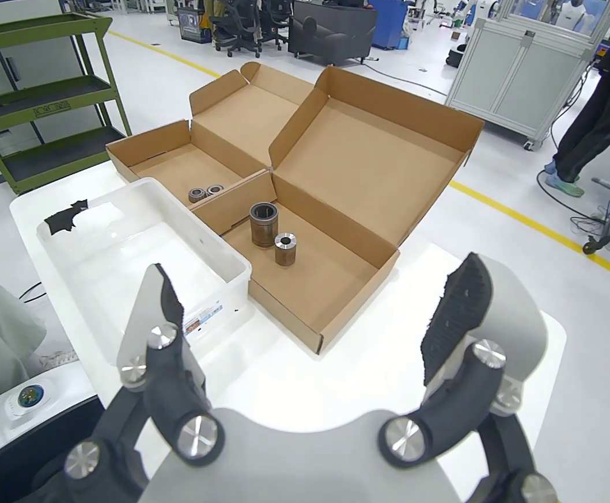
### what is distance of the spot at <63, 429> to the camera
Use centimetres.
54.9cm

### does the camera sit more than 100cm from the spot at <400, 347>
no

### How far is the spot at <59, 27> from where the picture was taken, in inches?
41.9in

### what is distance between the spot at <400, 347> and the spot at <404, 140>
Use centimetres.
36.3cm

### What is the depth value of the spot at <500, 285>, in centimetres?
8.0cm

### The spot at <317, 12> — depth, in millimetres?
2879mm

